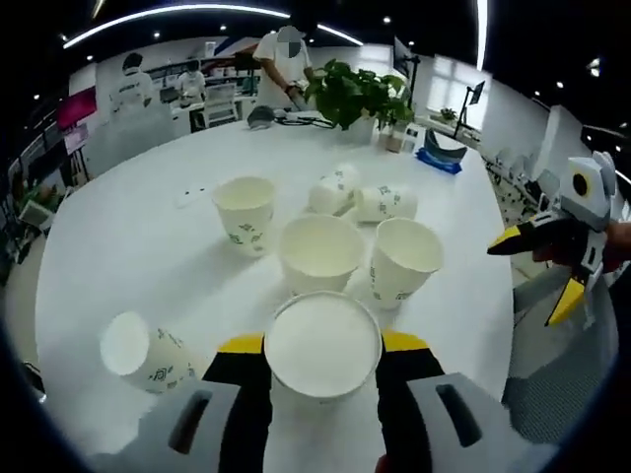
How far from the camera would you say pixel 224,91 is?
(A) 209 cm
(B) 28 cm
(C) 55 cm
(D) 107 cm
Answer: A
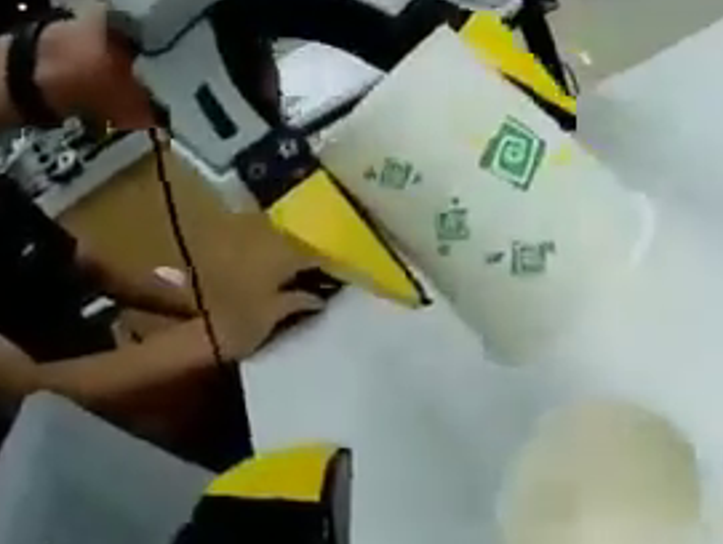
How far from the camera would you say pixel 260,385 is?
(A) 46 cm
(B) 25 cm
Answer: A
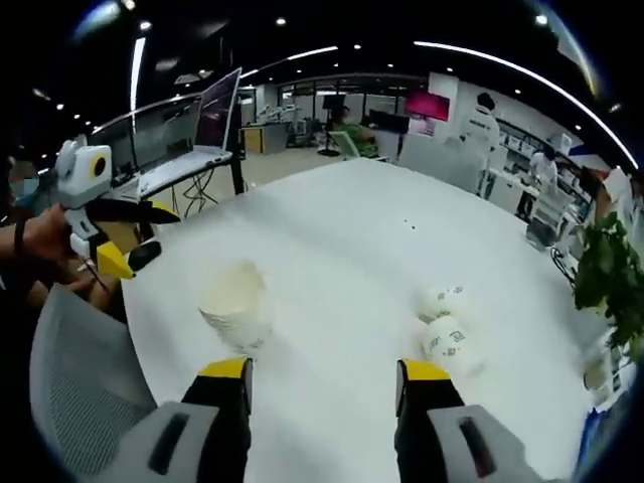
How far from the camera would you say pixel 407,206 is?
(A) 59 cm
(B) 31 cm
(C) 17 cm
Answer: A
